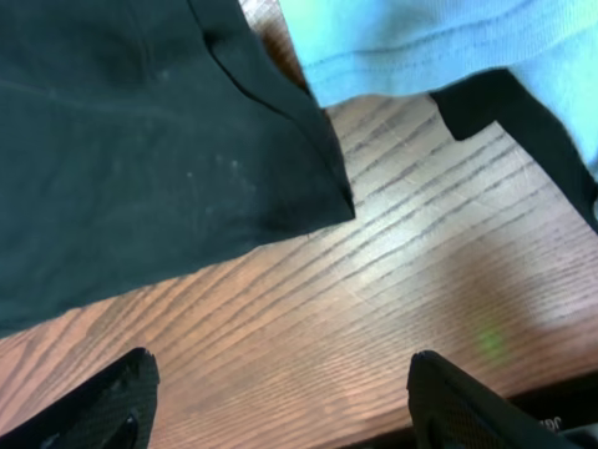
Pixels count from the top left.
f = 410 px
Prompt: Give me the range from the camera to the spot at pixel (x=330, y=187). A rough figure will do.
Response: Maybe 18 cm.

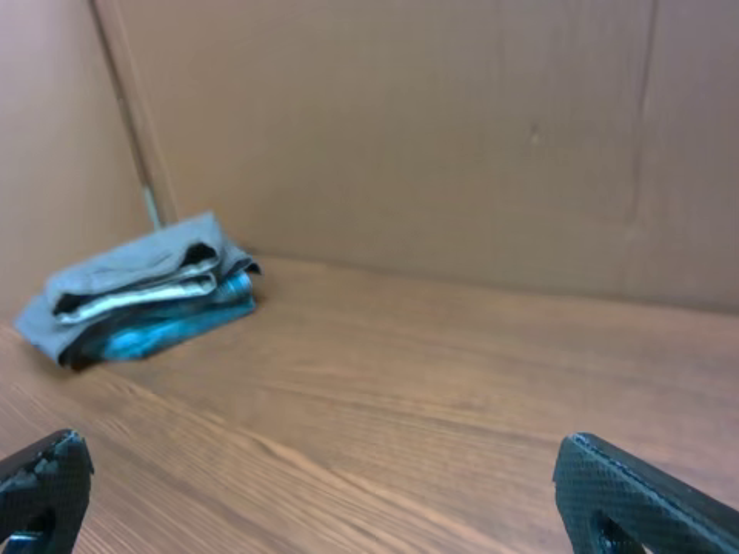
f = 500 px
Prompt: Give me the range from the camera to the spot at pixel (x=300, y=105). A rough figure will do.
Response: Maybe 71 cm.

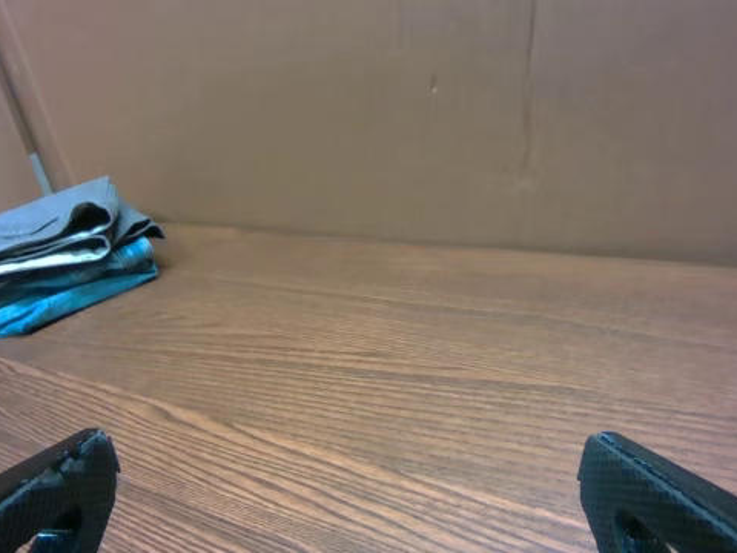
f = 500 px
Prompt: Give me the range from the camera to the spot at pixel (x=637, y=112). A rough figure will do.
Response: Maybe 51 cm.

